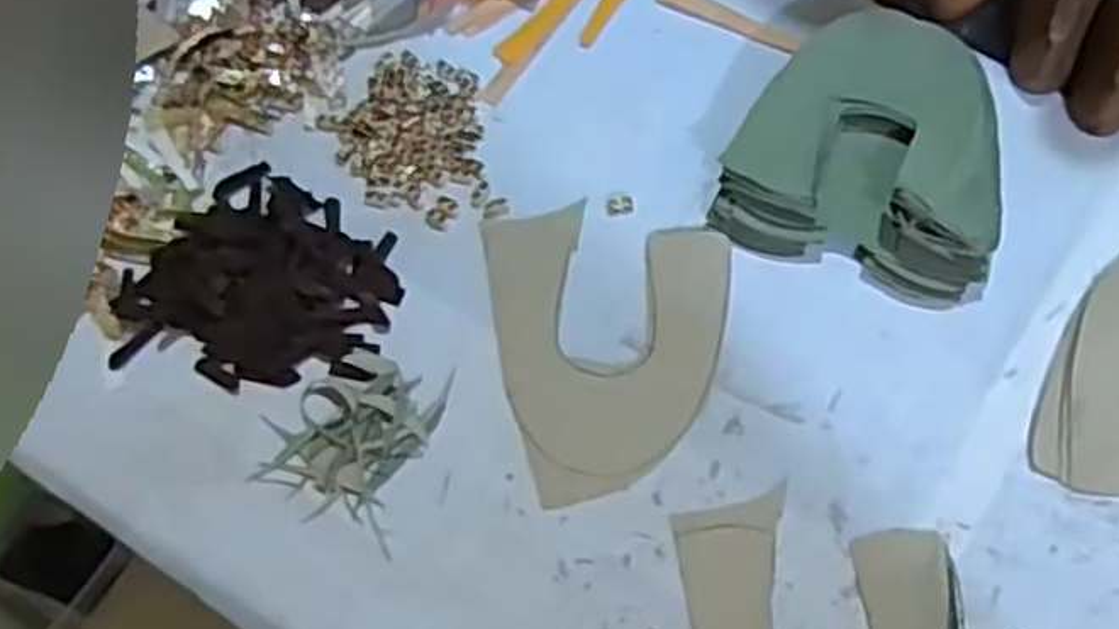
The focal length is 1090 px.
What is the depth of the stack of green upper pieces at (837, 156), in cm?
70.3
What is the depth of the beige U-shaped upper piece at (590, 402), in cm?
67.9
